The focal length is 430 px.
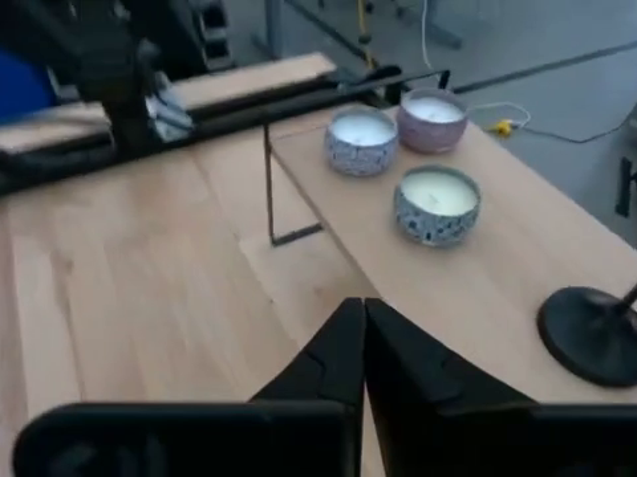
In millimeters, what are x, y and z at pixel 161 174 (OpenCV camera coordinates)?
(-217, -88, 589)

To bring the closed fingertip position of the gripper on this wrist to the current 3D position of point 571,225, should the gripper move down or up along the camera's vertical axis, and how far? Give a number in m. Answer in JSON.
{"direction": "up", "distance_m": 0.029}

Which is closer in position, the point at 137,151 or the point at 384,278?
the point at 384,278

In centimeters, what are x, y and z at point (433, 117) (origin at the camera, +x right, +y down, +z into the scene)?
(10.1, -10.7, 37.9)

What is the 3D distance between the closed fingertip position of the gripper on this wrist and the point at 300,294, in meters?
0.354

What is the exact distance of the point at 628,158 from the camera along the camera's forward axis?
7.183 feet

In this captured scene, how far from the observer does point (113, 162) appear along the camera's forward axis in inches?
23.37

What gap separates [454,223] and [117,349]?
1.086 feet

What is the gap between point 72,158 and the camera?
57.6 cm

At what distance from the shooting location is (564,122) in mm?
2409

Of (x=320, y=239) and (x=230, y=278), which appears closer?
(x=230, y=278)

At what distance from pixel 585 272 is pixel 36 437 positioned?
13.43 inches

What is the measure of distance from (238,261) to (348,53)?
2669 mm

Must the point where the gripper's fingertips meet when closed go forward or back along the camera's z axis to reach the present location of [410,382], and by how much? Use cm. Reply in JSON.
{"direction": "back", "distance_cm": 4.4}

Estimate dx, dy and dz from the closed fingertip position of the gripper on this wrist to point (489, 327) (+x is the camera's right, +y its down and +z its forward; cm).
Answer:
(9.7, 3.7, 16.1)

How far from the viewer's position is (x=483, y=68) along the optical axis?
2.768 meters

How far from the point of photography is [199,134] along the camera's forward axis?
634mm

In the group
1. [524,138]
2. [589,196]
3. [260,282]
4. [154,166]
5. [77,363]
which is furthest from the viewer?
[524,138]

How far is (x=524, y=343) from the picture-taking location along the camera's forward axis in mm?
263

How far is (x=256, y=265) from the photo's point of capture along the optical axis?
1.590 ft

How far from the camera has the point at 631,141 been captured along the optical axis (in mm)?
2290

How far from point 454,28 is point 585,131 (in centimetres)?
137.5

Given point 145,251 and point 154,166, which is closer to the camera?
point 145,251

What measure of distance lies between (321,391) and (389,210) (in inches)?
11.35

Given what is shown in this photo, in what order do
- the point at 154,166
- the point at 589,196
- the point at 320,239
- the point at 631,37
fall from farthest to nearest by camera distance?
1. the point at 631,37
2. the point at 589,196
3. the point at 154,166
4. the point at 320,239

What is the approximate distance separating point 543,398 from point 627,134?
2698mm

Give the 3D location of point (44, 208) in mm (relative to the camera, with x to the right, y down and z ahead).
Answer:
(-348, -38, 539)
